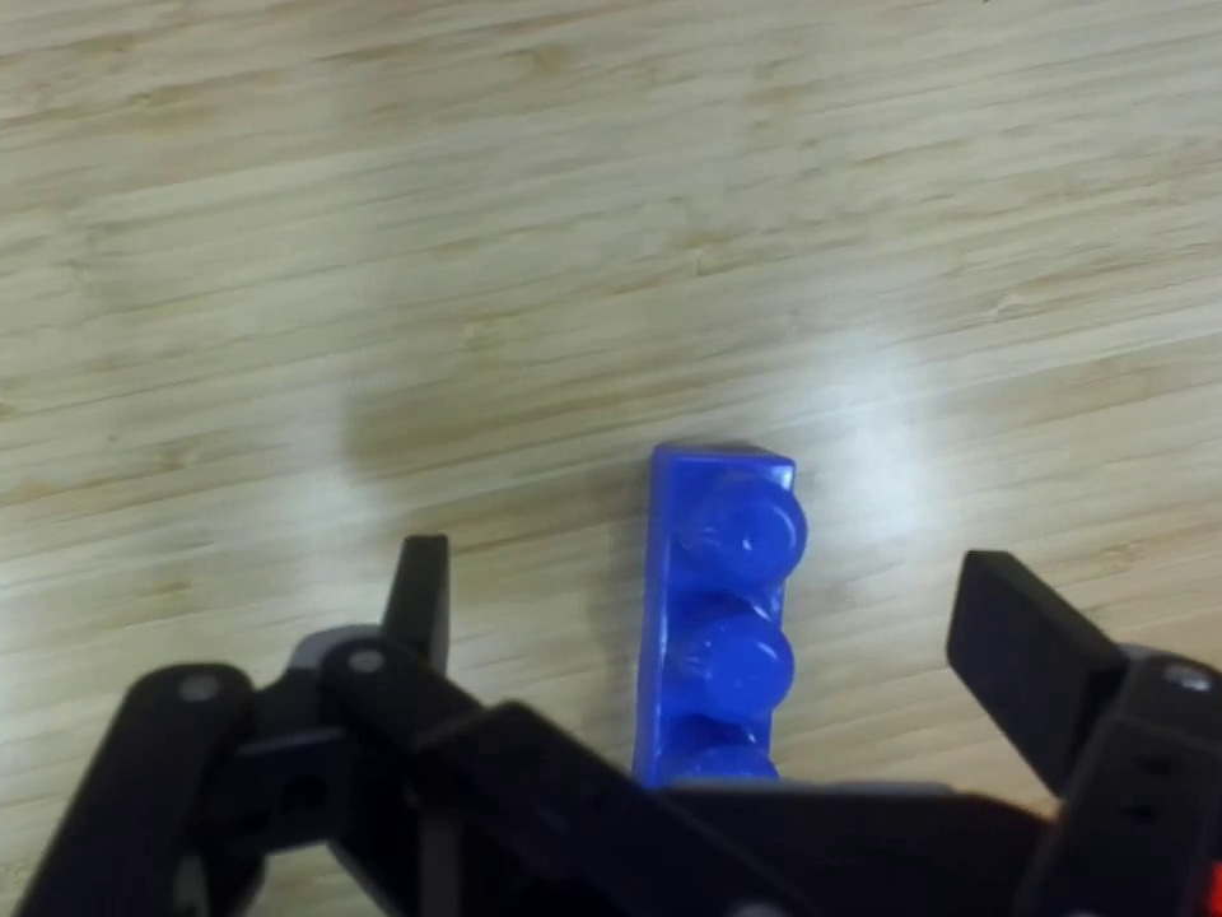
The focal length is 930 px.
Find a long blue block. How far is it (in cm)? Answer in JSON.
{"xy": [712, 610], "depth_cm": 22.5}
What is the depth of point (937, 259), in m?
0.242
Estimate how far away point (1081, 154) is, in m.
0.242
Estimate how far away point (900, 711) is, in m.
0.260
